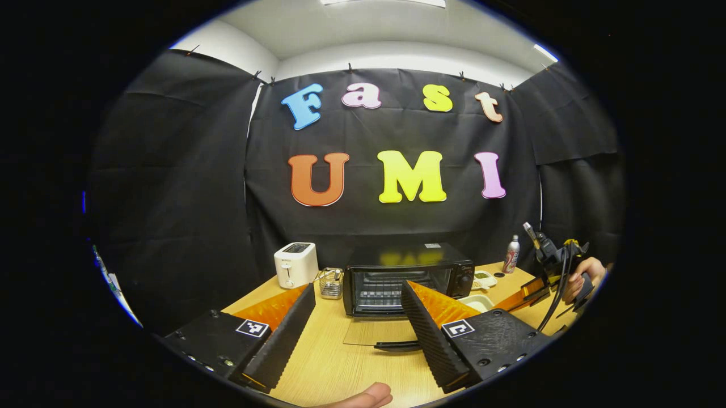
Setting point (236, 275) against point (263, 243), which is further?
point (263, 243)

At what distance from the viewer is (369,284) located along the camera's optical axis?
543mm

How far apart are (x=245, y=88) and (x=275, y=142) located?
0.489 m

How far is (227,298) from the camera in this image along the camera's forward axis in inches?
23.43

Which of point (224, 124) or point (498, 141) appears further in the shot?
point (498, 141)

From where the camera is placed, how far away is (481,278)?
0.526 meters

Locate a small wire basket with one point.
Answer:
(330, 282)

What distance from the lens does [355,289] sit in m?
0.409

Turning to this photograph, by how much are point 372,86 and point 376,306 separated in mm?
1178

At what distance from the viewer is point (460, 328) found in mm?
57

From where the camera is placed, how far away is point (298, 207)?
33.29 inches

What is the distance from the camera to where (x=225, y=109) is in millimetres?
596

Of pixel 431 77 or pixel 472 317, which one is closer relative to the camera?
pixel 472 317

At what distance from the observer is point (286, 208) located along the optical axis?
0.843m

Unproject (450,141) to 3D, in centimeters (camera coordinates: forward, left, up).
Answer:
(84.4, -48.2, 40.3)

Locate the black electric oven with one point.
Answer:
(397,275)

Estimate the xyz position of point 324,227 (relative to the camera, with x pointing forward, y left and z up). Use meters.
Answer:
(0.845, 0.174, -0.110)

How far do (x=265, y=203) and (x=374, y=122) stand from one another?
2.414ft

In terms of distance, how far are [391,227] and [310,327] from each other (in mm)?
600

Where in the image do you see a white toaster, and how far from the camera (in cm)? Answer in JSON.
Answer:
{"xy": [296, 263], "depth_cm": 54.5}
